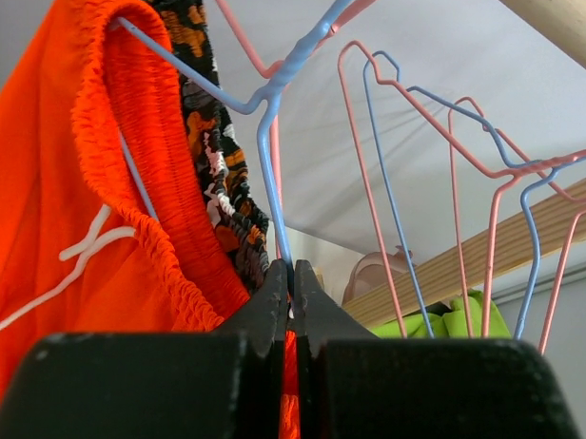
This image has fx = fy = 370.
In three-dimensional space, how far apart are the spot at x=456, y=48 and the spot at x=360, y=177?
=> around 248 millimeters
From the camera, how far is the spot at x=488, y=158?
=> around 568 millimeters
Which of the spot at x=580, y=184 and the spot at x=360, y=177 is at the front, depth-wise?
=> the spot at x=580, y=184
Compare the spot at x=472, y=228 with the spot at x=342, y=159: which one is closer to the camera?
=> the spot at x=342, y=159
is the spot at x=488, y=10 further away than 200 millimeters from cam
=> yes
what depth is the spot at x=456, y=48 at
=> around 421 millimeters
